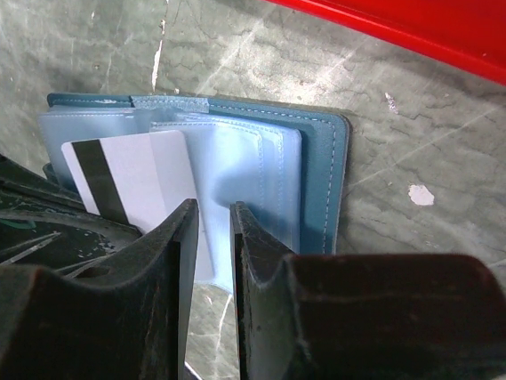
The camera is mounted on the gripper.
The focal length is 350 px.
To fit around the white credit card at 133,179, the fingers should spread 5.4 cm.
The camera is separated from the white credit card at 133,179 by 15.8 cm.
